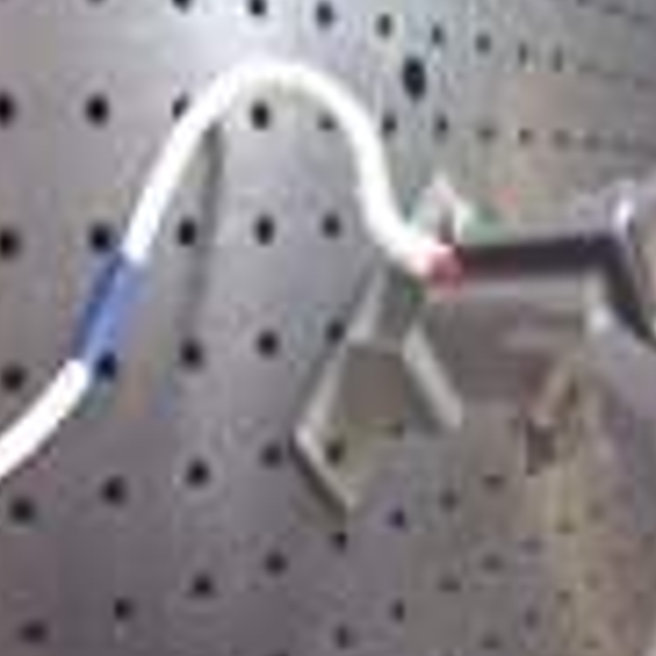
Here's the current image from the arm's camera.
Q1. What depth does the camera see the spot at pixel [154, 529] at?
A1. 199mm

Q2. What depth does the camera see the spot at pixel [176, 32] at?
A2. 196mm

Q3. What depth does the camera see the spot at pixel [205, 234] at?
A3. 205mm

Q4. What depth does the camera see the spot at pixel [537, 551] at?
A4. 307mm

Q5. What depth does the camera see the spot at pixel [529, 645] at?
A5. 307mm

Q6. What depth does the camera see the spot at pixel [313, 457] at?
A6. 226mm

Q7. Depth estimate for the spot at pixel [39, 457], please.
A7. 178mm

